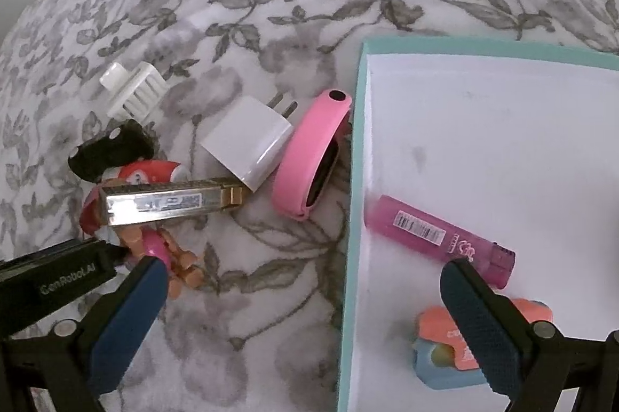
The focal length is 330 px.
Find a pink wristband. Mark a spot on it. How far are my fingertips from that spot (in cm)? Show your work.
Where the fingertips would meet: at (304, 252), depth ≈ 12.9 cm
Pink wristband: at (311, 160), depth ≈ 14.3 cm
Ahead = object depth - fingertip depth = 14.3 - 12.9 = 1.4 cm
Right of the fingertips ≈ 0.3 cm
Down from the fingertips ≈ -3.7 cm
Distance = sqrt(ahead^2 + right^2 + down^2) = sqrt(1.4^2 + 0.3^2 + (-3.7)^2) = 4.0 cm
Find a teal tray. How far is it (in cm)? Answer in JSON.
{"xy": [351, 266], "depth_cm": 13.8}
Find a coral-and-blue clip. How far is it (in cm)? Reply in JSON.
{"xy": [434, 352], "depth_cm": 11.9}
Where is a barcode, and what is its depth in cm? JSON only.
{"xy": [434, 240], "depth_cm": 14.7}
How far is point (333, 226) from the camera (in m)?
0.175
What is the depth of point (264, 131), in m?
0.177
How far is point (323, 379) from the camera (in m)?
0.143
